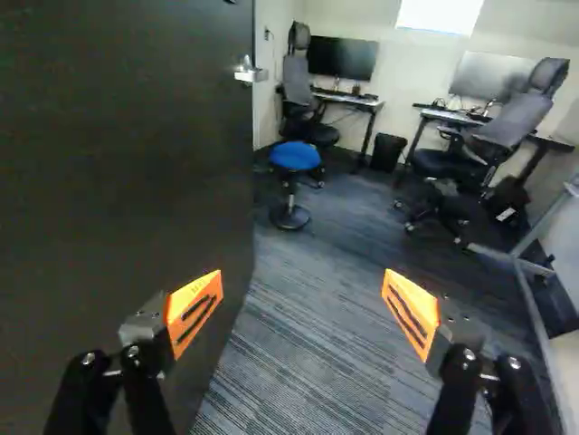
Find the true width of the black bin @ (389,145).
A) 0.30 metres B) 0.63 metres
A

